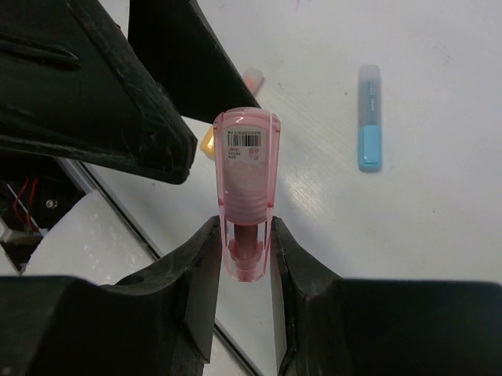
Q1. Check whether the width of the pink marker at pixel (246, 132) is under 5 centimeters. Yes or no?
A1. yes

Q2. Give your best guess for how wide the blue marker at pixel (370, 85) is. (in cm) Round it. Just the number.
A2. 2

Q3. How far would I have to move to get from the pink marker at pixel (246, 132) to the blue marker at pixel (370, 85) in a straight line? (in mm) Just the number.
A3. 278

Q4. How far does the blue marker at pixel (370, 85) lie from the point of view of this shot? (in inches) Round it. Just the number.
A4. 14

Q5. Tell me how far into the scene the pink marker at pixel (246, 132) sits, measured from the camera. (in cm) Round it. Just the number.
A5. 12

